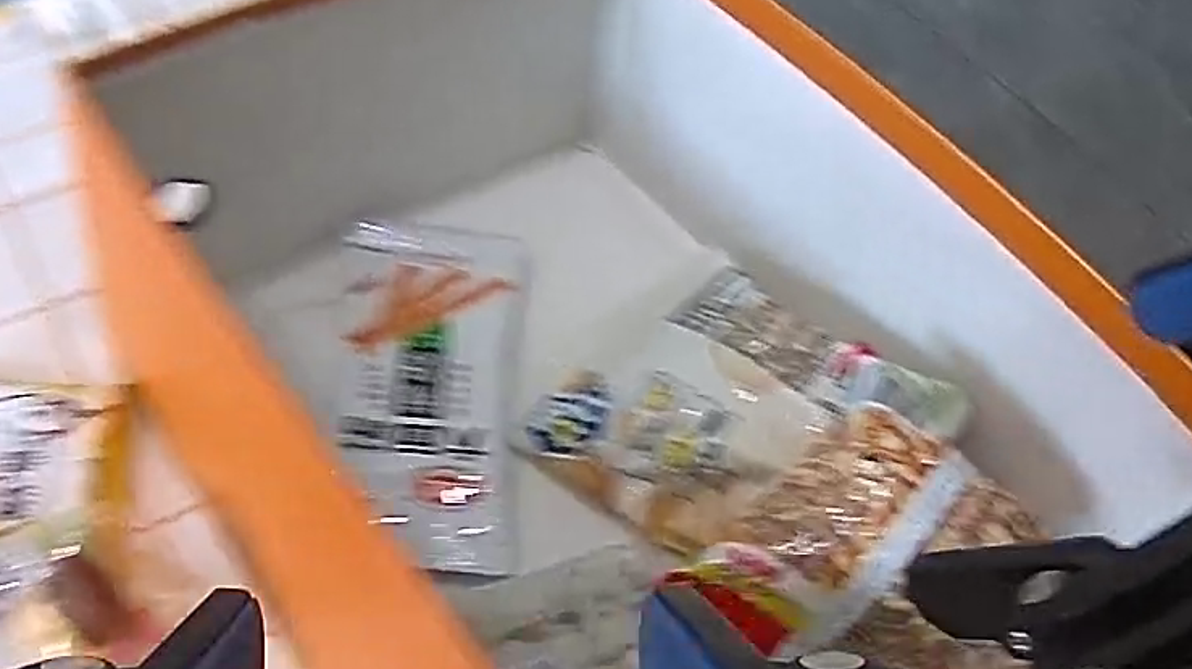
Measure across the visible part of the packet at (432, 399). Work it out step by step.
Physical size ≈ 5.4 cm
Edges: (339, 396), (505, 402)
Apparent size = sqrt((505 - 339)^2 + (402 - 396)^2) = 166 px
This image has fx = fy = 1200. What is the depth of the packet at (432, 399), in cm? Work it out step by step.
Distance = focal length * physical size / apparent size = 1200 * 5.4 / 166 = 39.0 cm
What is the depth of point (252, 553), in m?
0.326
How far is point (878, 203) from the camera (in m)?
0.367
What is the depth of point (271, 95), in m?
0.365
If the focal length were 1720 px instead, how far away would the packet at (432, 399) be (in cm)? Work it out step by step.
Distance = focal length * physical size / apparent size = 1720 * 5.4 / 166 = 56.0 cm
